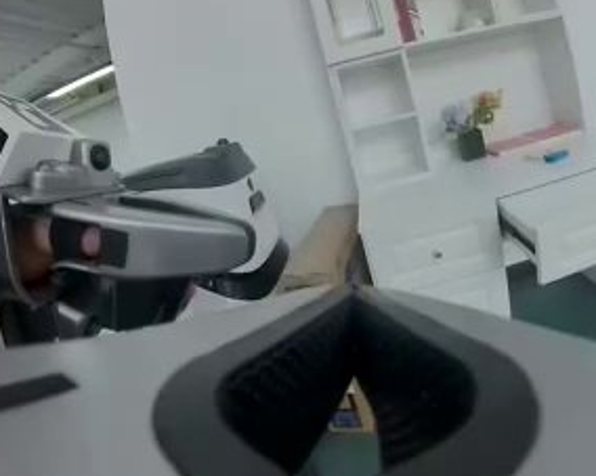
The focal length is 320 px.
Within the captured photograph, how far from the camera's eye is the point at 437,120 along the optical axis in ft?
4.079

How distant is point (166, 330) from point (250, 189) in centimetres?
107.3

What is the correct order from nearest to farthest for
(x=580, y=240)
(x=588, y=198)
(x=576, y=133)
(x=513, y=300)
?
(x=580, y=240) < (x=588, y=198) < (x=576, y=133) < (x=513, y=300)

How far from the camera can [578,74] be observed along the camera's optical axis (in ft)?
2.737

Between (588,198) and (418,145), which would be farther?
(418,145)

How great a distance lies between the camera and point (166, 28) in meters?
1.314

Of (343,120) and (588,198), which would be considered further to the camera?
(343,120)

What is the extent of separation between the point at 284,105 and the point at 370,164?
0.476 metres

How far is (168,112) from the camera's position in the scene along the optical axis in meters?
1.482

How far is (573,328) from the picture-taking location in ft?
3.428

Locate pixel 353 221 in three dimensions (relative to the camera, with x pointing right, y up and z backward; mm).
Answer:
(211, 60, -1223)

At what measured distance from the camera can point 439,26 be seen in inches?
41.87

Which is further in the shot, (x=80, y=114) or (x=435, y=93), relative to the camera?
(x=80, y=114)

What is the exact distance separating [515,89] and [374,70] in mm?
677

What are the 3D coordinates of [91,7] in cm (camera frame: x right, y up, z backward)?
(-165.8, 155.6, -181.8)

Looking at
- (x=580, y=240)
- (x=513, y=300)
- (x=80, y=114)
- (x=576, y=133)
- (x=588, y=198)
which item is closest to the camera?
(x=580, y=240)

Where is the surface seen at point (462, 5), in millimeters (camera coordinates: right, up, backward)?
(703, 992, -996)

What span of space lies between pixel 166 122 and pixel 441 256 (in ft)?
4.583

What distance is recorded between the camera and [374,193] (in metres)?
1.138

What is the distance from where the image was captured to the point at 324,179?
1439 mm

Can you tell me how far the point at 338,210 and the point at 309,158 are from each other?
0.913 feet

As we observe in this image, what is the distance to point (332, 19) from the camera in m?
0.949

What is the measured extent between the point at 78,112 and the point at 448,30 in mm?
2879
